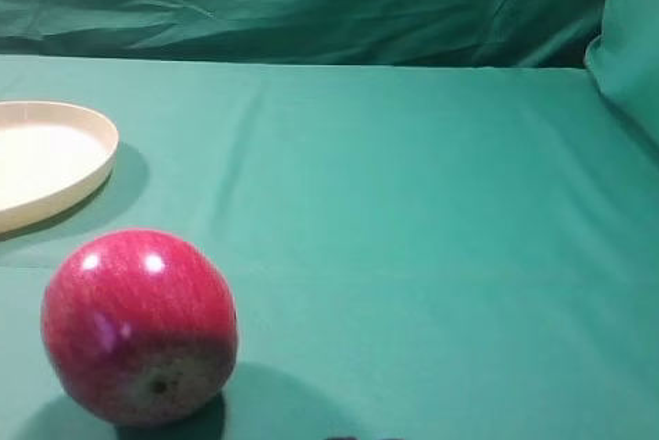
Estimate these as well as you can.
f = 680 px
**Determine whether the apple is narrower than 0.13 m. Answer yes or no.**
yes

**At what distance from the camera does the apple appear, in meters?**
The apple has a depth from the camera of 0.260 m.

